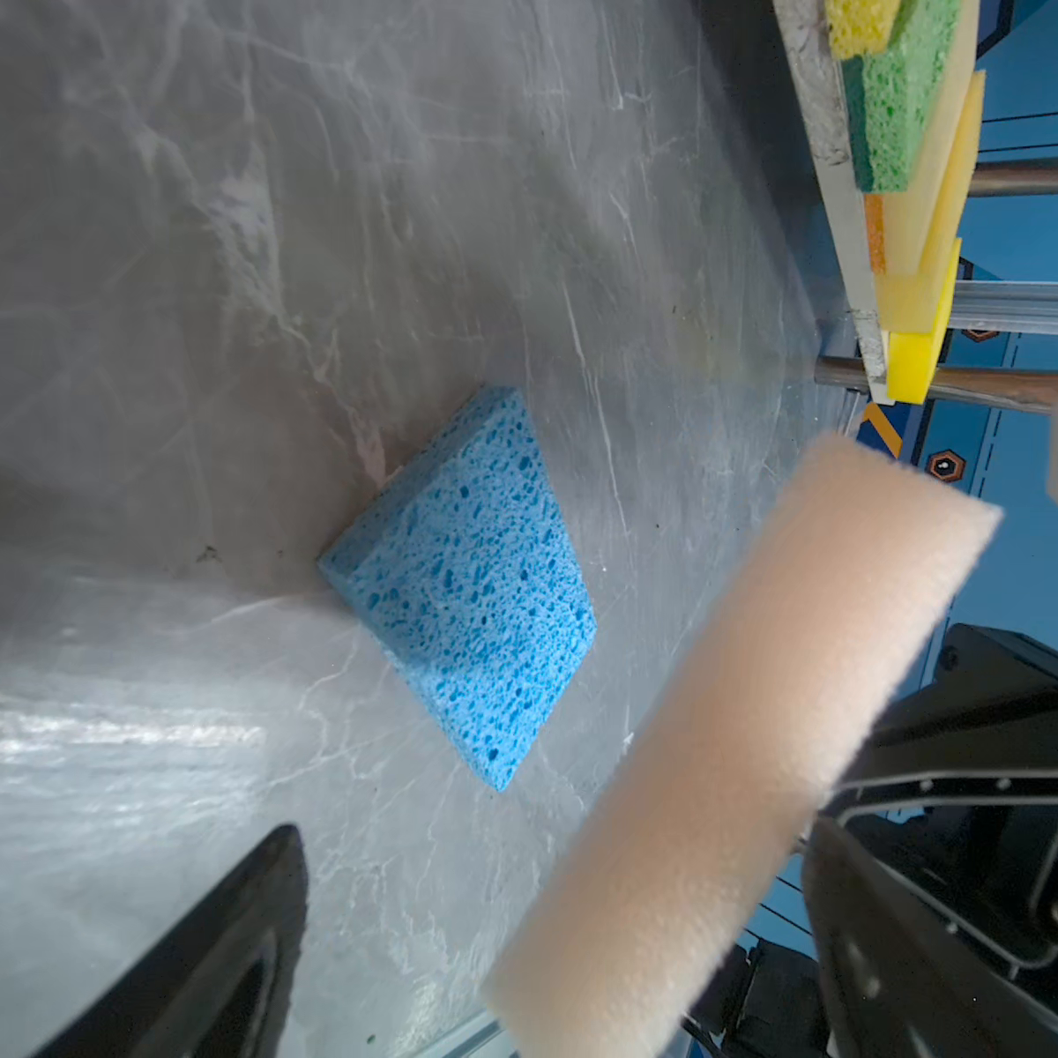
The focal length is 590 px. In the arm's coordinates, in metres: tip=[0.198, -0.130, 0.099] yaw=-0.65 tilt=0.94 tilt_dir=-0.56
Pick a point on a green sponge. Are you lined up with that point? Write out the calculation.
Green sponge: pixel (892, 82)
Where the gripper would land if lowered straight down: (245, 655)
Gap right in the picture ≈ 0.206 m
Gap up in the picture ≈ 0.135 m
Picture right, in the arm's axes = (cos(yaw), sin(yaw)) = (cos(-0.65), sin(-0.65)) = (0.796, -0.605)
Picture up, in the arm's axes = (-sin(yaw), cos(yaw)) = (0.605, 0.796)
Move = gap right × picture right + gap up × picture up = 0.206 × (0.796, -0.605) + 0.135 × (0.605, 0.796) = (0.246, -0.017) m
Goal = tip + move = (0.198, -0.130) + (0.246, -0.017) = (0.444, -0.147) m
Length of the move = √(0.246² + (-0.017)²) = 0.247 m
Lined up (within 0.02 m)? 0.247 ≥ 0.02, so no
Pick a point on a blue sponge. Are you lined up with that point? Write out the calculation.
Blue sponge: pixel (451, 567)
Where the gripper would land if lowered straight down: (245, 655)
Gap right in the picture ≈ 0.054 m
Gap up in the picture ≈ 0.005 m
Picture right, in the arm's axes = (cos(yaw), sin(yaw)) = (cos(-0.65), sin(-0.65)) = (0.796, -0.605)
Picture up, in the arm's axes = (-sin(yaw), cos(yaw)) = (0.605, 0.796)
Move = gap right × picture right + gap up × picture up = 0.054 × (0.796, -0.605) + 0.005 × (0.605, 0.796) = (0.046, -0.029) m
Goal = tip + move = (0.198, -0.130) + (0.046, -0.029) = (0.244, -0.159) m
Length of the move = √(0.046² + (-0.029)²) = 0.054 m
Lined up (within 0.02 m)? 0.054 ≥ 0.02, so no
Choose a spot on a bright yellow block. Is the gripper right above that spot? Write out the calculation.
Bright yellow block: pixel (910, 368)
Where the gripper would land if lowered straight down: (245, 655)
Gap right in the picture ≈ 0.445 m
Gap up in the picture ≈ 0.015 m
Picture right, in the arm's axes = (cos(yaw), sin(yaw)) = (cos(-0.65), sin(-0.65)) = (0.796, -0.605)
Picture up, in the arm's axes = (-sin(yaw), cos(yaw)) = (0.605, 0.796)
Move = gap right × picture right + gap up × picture up = 0.445 × (0.796, -0.605) + 0.015 × (0.605, 0.796) = (0.363, -0.257) m
Goal = tip + move = (0.198, -0.130) + (0.363, -0.257) = (0.561, -0.387) m
Length of the move = √(0.363² + (-0.257)²) = 0.445 m
Lined up (within 0.02 m)? 0.445 ≥ 0.02, so no
